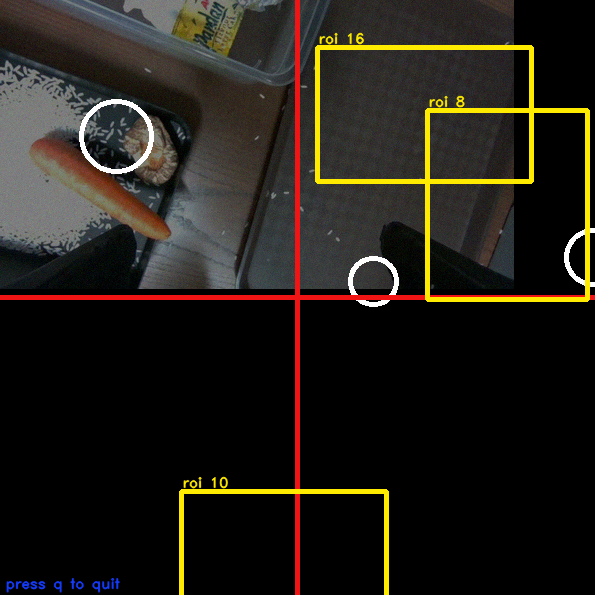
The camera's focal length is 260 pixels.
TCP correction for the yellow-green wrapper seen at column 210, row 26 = 0.044 m left, 0.065 m up
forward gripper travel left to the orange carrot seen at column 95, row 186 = 0.101 m
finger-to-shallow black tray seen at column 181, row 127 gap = 0.185 m
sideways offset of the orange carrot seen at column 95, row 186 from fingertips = 0.130 m left
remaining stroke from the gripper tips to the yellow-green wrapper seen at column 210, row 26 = 0.193 m
